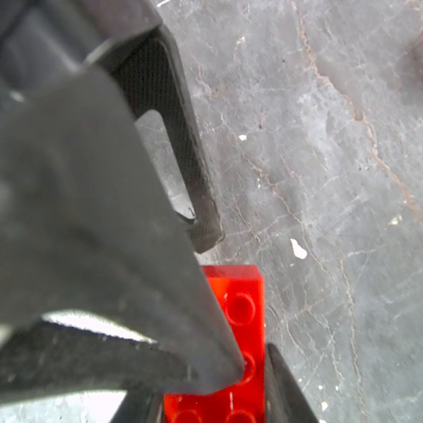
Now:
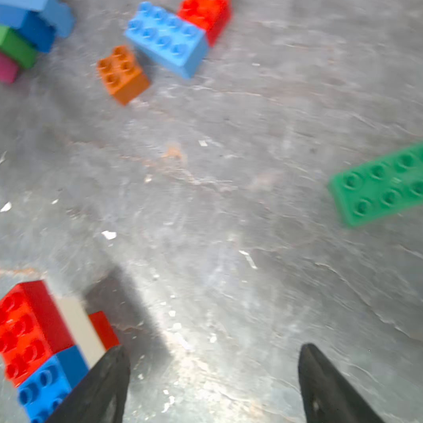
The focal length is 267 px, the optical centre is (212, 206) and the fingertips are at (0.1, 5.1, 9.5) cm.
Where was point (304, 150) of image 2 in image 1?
out of view
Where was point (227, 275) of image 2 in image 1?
[418, 413]
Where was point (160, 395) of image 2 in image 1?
out of view
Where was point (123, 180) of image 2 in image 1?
[360, 192]
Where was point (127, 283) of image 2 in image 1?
[287, 329]
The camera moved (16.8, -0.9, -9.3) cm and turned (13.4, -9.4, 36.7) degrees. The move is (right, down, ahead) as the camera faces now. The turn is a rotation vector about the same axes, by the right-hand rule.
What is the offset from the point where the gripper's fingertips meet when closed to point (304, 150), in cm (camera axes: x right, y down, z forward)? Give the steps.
Match in image 1: out of view, so can't triangulate
Depth ≈ 19.4 cm
Right of the camera ≈ 6.7 cm
Down from the camera ≈ -3.9 cm
Offset = (right, down, depth) - fingertips = (6.7, -3.9, 19.4) - (0.1, 5.1, 9.5) = (6.6, -9.0, 9.9) cm
Between the fingers? no
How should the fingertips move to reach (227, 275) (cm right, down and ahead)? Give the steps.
Match in image 1: (418, 413)
Lens distortion: small
Without the rotation = (418, 413) rotated by (-13.4, 9.4, -36.7) degrees = (703, 321)
Parallax in x = 703 - 227 = 476 px
Pixels from centre = 703 - 212 = 491 px
Depth = (focal length × move right - pixels from centre × move ahead) / parallax = (267 × 16.8 - 491 × (-9.3)) / 476 = (4485.6 - (-4566.3)) / 476 = 9051.9 / 476 = 19.0 cm
Right of the camera ≈ 1.1 cm
Down from the camera ≈ 4.6 cm
Offset = (right, down, depth) - fingertips = (1.1, 4.6, 19.0) - (0.1, 5.1, 9.5) = (1.0, -0.5, 9.5) cm
Between the fingers? no
